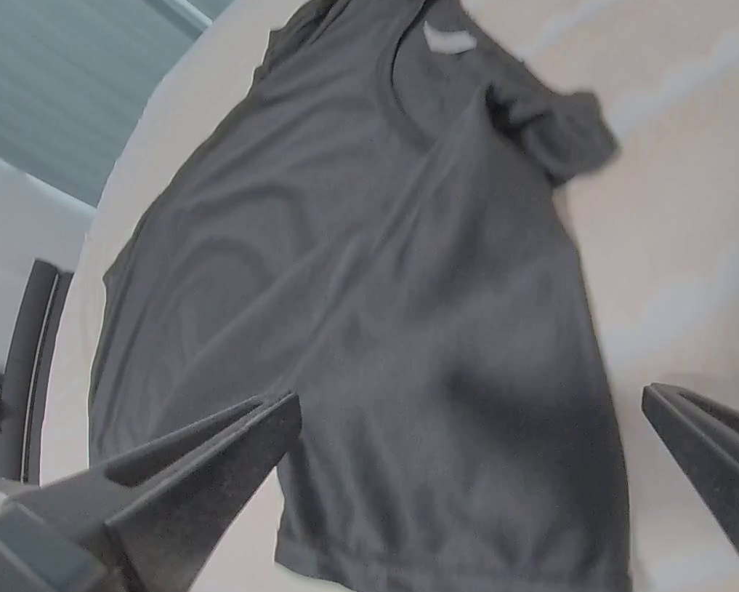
The scene depth at point (301, 127) is 27.8 cm.
The scene depth at point (131, 210) is 66.1 cm.
The scene depth at point (235, 133) is 37.6 cm.
